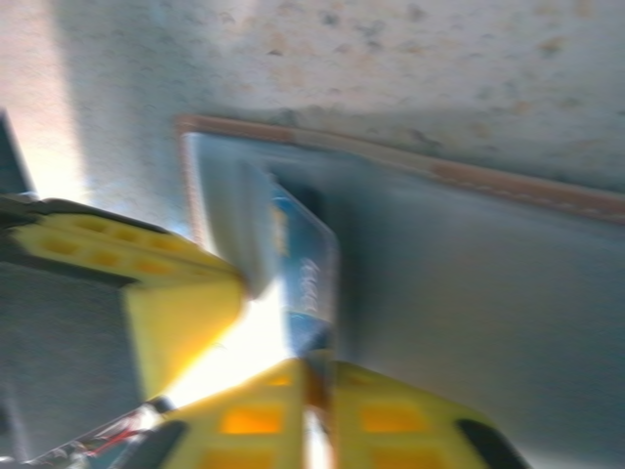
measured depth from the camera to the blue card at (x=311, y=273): 3.4 inches
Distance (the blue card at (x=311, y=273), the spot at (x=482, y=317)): 1.5 inches
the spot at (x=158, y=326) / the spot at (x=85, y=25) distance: 6.5 inches
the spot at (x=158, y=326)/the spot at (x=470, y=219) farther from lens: the spot at (x=158, y=326)
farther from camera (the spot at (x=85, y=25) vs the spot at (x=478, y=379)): the spot at (x=85, y=25)
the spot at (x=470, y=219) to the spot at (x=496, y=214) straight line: 0.2 inches
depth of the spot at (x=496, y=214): 2.7 inches
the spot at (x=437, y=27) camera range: 2.6 inches
